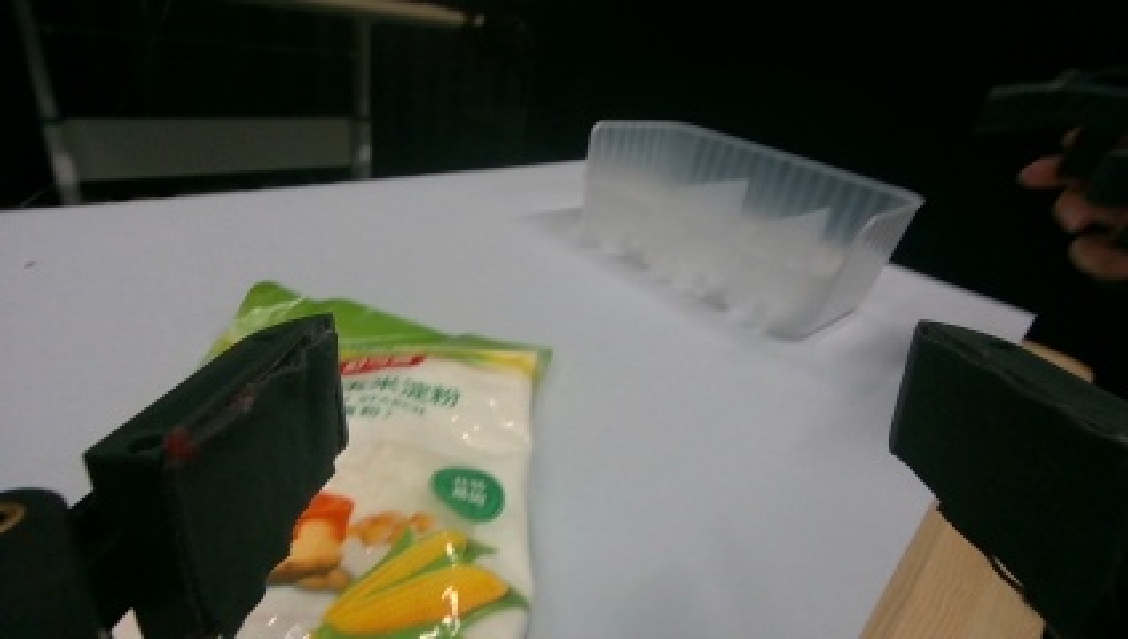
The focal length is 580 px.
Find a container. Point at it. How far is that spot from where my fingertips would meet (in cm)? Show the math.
Where the fingertips would meet: at (613, 358), depth: about 11.4 cm
Container: at (740, 251), depth: about 38.9 cm
Ahead = object depth - fingertip depth = 38.9 - 11.4 = 27.5 cm
Right of the fingertips: about 10.9 cm
Down from the fingertips: about -5.4 cm
Total distance = sqrt(ahead^2 + right^2 + down^2) = sqrt(27.5^2 + 10.9^2 + (-5.4)^2) = 30.1 cm
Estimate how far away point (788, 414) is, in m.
0.315
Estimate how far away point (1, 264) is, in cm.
31.8
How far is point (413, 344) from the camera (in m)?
0.283
